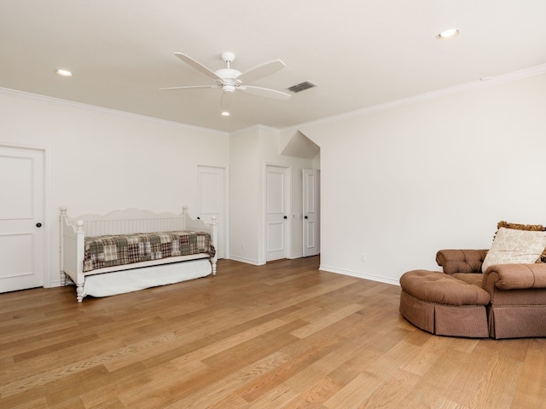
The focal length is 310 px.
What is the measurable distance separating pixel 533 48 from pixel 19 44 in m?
4.73

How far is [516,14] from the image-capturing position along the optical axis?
234 centimetres

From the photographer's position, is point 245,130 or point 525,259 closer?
point 525,259

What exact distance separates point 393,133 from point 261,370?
3.61m

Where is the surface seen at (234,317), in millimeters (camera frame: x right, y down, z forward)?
(-394, 1146, 3115)

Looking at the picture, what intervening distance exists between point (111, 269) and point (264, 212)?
2.74 m

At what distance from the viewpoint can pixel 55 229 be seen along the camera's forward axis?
426 cm

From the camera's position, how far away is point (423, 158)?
411cm

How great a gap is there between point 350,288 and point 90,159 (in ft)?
13.7

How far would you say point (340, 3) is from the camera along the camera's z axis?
221 cm

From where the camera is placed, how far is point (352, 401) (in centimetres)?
181

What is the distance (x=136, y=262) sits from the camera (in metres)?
4.14

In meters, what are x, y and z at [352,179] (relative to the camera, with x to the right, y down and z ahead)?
(1.26, -0.40, 4.85)

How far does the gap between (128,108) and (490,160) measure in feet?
16.2

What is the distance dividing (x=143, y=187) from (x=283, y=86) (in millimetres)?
2896

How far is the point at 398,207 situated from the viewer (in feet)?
14.2

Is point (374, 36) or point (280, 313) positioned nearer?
point (374, 36)

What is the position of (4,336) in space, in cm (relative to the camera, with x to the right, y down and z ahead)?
(-232, 115, 266)

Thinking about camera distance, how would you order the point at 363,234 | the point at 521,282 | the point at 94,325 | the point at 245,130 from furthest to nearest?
the point at 245,130 > the point at 363,234 > the point at 94,325 > the point at 521,282

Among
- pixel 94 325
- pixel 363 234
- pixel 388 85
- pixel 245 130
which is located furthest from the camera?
pixel 245 130

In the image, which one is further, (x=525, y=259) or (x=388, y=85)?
(x=388, y=85)

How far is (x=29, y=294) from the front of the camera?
389cm

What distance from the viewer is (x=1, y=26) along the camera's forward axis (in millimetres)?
2494
